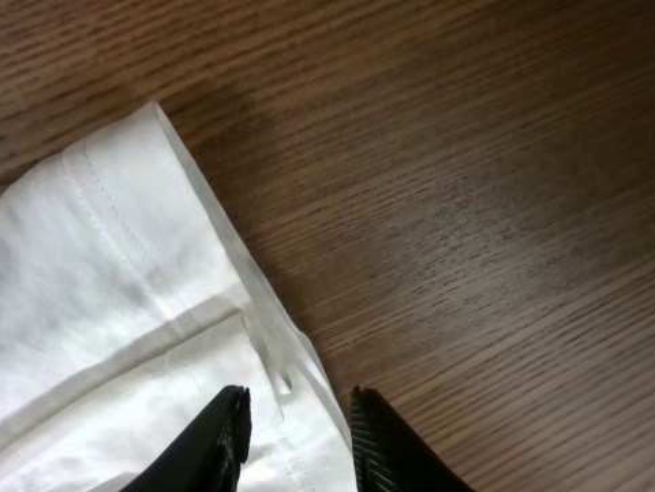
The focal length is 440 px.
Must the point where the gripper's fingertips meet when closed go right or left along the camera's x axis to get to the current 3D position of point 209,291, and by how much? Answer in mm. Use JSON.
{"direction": "left", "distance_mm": 32}

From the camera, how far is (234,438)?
0.08 metres

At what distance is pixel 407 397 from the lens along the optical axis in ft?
0.60

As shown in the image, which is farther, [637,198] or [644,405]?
[644,405]

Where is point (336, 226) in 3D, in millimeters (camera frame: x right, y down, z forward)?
(3, -7, 152)

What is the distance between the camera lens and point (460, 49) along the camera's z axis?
0.481 feet

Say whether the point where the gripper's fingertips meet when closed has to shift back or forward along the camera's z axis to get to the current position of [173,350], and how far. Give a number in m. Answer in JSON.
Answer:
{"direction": "forward", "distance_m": 0.049}

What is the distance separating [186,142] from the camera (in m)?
0.13

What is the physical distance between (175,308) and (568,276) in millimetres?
156

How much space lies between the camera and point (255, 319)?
0.15 metres

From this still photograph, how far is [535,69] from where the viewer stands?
157 millimetres

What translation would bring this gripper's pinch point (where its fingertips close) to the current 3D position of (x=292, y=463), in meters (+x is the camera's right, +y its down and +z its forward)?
(-0.008, 0.052, 0.080)

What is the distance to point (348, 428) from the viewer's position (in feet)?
0.58

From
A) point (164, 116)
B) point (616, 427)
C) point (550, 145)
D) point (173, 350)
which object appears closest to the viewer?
point (164, 116)

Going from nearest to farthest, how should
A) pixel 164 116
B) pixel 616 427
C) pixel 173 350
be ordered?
pixel 164 116, pixel 173 350, pixel 616 427

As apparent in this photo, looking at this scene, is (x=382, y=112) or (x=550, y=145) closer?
(x=382, y=112)

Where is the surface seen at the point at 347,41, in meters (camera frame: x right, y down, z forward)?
(0.006, -0.062, 0.136)

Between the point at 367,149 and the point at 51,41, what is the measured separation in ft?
0.32

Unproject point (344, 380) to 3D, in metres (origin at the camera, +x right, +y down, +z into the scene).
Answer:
(0.006, 0.052, 0.172)

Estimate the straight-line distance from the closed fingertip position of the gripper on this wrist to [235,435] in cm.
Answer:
1.7

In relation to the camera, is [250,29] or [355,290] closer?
[250,29]

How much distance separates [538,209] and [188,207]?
13.0 cm

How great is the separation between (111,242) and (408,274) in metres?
0.10

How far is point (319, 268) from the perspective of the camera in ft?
0.51

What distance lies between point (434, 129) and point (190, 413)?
0.13 metres

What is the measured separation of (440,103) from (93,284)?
0.13m

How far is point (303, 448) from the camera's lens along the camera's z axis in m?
0.17
